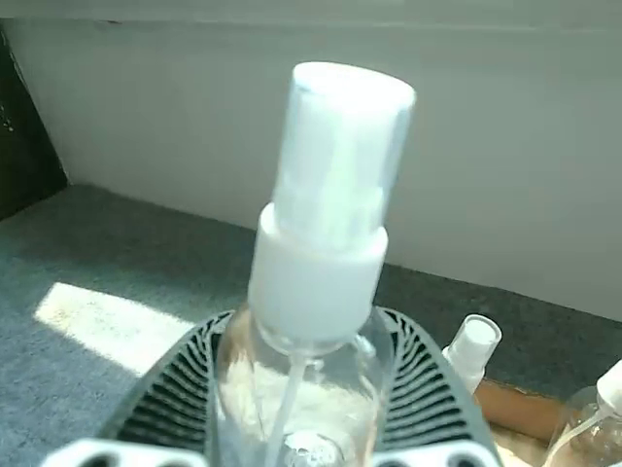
1. which one is more distant the surface at [477, 39] or the surface at [132, 274]
the surface at [132, 274]
2. What is the depth value of the surface at [455, 262] (cm)?
about 43 cm
3. In this picture, how far from the camera is the surface at [157, 212] (cm)?
about 58 cm
4. Range to the surface at [46, 25] (cm)?
about 50 cm
5. i need the depth for the surface at [194, 419]
Report lengths in cm.
about 8 cm
6. Estimate how far the surface at [46, 25] lies from the surface at [157, 212] in the physical scene. Report lengths in cm.
about 24 cm
7. What's the camera depth reading for the surface at [211, 290] (cm)?
about 45 cm
